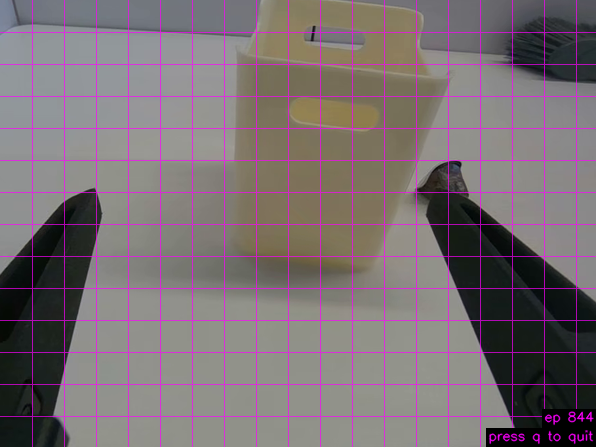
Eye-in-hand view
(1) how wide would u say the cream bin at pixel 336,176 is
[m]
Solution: roughly 0.092 m
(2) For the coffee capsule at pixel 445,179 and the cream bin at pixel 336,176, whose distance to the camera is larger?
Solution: the coffee capsule
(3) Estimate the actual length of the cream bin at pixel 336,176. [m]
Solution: roughly 0.162 m
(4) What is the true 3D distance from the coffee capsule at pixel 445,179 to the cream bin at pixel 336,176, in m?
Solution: roughly 0.126 m
